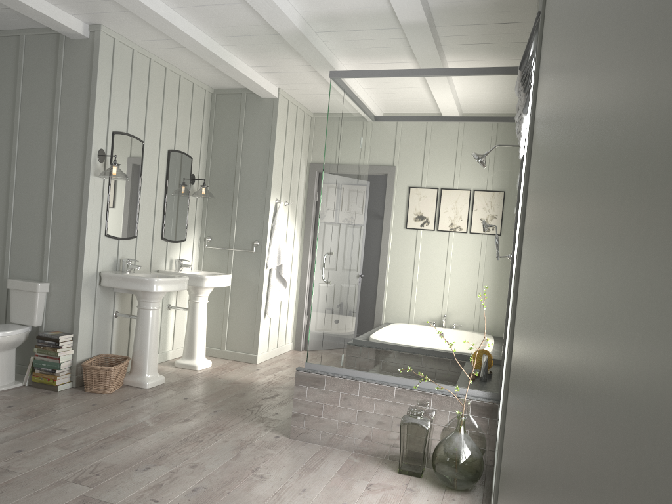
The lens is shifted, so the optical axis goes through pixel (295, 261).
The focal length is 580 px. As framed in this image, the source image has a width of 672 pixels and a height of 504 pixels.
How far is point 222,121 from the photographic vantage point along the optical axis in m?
6.02

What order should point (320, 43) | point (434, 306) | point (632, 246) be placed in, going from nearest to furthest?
1. point (632, 246)
2. point (434, 306)
3. point (320, 43)

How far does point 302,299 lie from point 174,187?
2.11 m

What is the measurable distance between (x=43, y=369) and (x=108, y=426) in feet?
3.29

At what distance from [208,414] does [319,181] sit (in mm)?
3478

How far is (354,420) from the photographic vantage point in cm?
358

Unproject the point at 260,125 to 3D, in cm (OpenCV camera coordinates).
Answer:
(-35, -138, 587)

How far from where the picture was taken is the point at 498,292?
3.33 meters

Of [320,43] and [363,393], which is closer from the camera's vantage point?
[363,393]

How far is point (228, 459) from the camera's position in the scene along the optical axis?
10.8 ft

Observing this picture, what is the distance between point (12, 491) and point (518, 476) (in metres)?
2.61

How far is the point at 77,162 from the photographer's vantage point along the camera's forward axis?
4477 millimetres

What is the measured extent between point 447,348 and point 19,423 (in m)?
2.66

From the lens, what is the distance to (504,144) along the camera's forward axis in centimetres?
332

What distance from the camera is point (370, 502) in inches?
114

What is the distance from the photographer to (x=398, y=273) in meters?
3.53

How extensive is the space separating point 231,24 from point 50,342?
269cm

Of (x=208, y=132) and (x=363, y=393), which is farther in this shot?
(x=208, y=132)

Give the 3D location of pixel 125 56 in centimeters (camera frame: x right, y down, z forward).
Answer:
(-138, -165, 469)

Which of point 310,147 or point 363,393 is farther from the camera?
point 310,147

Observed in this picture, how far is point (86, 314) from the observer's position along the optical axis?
4.54 meters

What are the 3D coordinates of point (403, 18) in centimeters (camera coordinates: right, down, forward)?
(67, -149, 356)

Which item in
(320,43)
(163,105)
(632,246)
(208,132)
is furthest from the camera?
(208,132)
